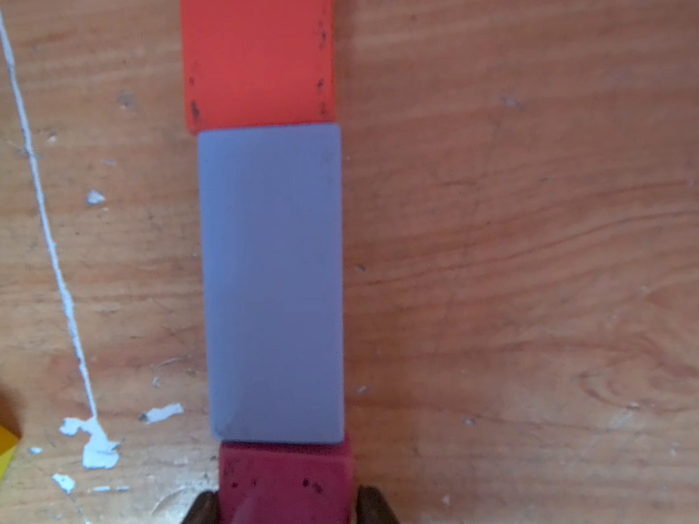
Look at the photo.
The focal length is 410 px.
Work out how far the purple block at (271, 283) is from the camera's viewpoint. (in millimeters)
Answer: 82mm
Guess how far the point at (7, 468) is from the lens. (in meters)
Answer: 0.10m
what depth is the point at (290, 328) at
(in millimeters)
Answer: 83mm
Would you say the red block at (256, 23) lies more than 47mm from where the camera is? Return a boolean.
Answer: true
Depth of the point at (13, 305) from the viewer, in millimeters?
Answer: 96mm
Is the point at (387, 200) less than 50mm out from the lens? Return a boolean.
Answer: false
